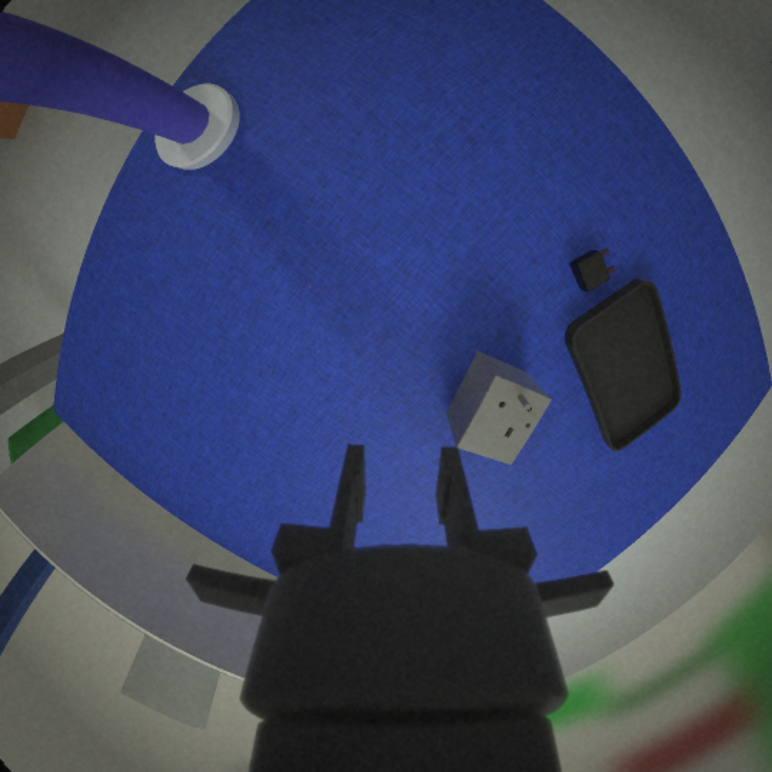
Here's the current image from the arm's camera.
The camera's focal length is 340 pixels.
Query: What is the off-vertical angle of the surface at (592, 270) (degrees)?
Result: 90 degrees
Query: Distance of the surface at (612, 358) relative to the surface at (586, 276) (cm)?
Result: 10.7cm
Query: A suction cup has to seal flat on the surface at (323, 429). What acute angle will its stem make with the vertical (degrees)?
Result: 0 degrees
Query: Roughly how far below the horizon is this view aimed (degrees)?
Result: 67 degrees
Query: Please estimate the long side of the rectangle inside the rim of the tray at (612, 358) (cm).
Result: 17.8cm
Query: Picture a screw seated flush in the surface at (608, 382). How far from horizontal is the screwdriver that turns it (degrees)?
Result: 90 degrees
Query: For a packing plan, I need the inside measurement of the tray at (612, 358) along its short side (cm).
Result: 11.8cm
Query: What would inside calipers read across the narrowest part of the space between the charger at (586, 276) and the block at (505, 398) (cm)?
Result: 10.3cm
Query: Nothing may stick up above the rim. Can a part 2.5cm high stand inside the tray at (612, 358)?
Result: No
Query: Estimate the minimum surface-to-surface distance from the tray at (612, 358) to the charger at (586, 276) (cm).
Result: 2.3cm
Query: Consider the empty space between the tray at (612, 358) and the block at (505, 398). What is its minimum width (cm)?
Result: 5.2cm
